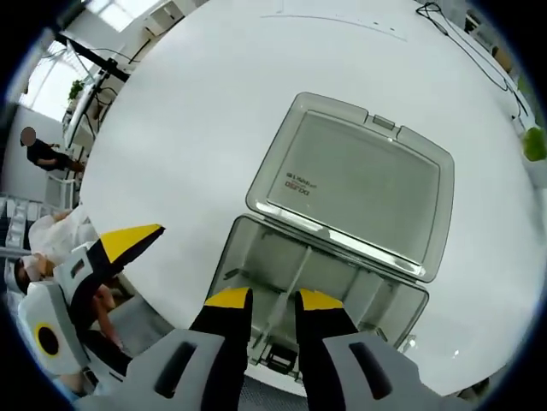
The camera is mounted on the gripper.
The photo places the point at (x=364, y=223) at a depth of 0.12 meters.
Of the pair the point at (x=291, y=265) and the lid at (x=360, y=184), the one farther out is the point at (x=291, y=265).
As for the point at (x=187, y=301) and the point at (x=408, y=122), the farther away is the point at (x=187, y=301).
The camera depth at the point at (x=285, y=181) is 0.14 meters.
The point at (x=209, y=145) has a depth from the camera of 0.19 meters.
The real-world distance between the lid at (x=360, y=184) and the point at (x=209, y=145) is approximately 0.17 meters.
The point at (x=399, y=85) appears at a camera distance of 0.15 meters.
